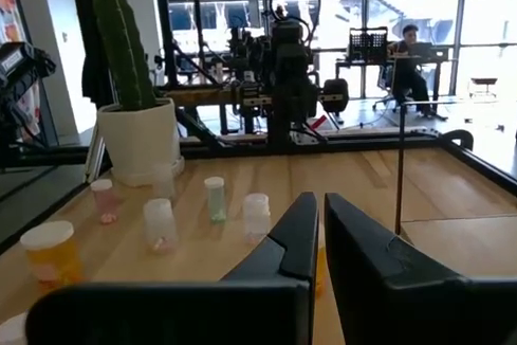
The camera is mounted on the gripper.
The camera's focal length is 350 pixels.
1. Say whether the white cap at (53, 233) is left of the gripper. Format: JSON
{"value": true}
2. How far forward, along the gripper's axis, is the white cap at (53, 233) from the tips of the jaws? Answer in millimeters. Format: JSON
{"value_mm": 214}
